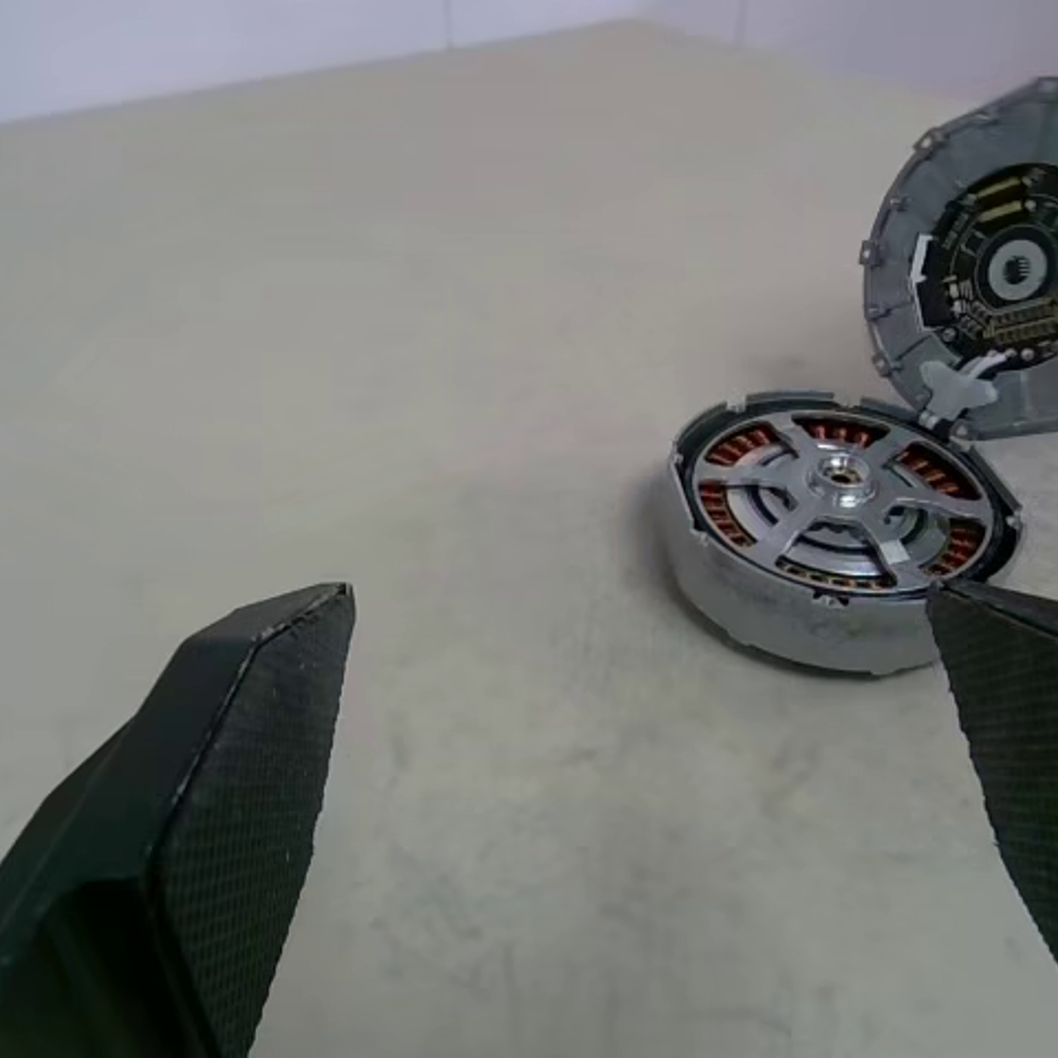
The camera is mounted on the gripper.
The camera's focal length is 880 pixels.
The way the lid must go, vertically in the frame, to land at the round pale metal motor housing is down.
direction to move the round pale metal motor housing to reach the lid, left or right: right
